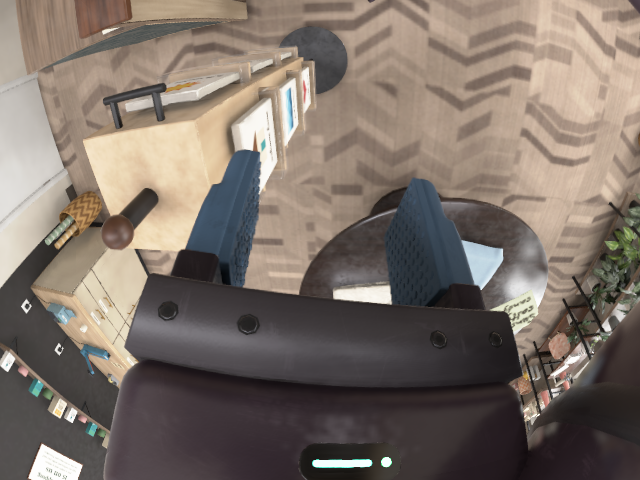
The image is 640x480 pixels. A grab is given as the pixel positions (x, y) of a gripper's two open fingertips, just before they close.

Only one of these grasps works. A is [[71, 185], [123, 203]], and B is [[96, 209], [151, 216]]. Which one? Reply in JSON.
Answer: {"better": "B", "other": "slips"}

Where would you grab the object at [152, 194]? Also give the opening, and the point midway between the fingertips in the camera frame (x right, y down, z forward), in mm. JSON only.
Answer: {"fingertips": [[102, 199], [152, 241]], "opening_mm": 68, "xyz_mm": [-189, -19, 265]}

